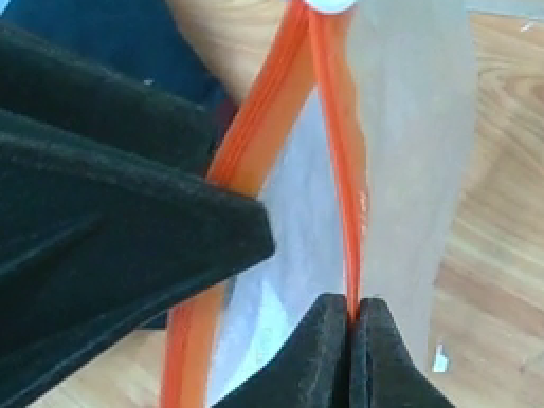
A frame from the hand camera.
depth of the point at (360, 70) It's 14.1 cm away.
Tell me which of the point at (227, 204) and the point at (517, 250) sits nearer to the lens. The point at (227, 204) is nearer.
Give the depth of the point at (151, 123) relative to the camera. Around 18.8 cm.
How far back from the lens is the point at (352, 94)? About 13.9 cm from the camera.
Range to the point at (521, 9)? I'd estimate 43.9 cm.
